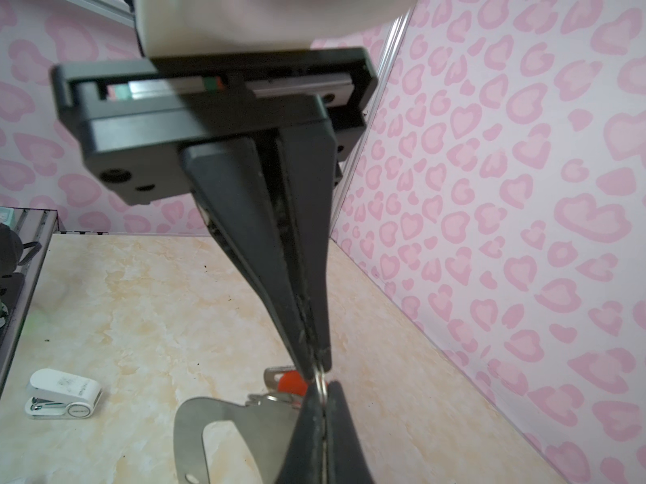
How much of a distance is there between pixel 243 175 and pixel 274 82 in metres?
0.036

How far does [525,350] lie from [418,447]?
295 mm

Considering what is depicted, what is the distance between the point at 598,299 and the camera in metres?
0.455

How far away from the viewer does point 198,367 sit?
0.402 metres

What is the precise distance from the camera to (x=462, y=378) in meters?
0.578

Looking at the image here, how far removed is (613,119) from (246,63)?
63.6cm

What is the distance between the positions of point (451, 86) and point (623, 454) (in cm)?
73.2

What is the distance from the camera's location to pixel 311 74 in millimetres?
100

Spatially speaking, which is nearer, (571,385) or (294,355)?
(294,355)

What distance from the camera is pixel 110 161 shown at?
7.4 cm

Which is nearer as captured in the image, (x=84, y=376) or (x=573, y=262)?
(x=84, y=376)

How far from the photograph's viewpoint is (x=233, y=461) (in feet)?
1.053

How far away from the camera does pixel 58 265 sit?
473 millimetres

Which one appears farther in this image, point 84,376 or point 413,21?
point 413,21

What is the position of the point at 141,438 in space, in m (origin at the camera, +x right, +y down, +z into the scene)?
(-0.210, 0.212, 0.309)

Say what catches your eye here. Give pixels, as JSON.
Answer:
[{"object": "keyring", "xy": [188, 437]}]

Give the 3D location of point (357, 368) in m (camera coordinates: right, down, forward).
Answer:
(0.064, 0.222, 0.505)

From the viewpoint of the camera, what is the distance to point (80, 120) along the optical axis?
7.0 centimetres
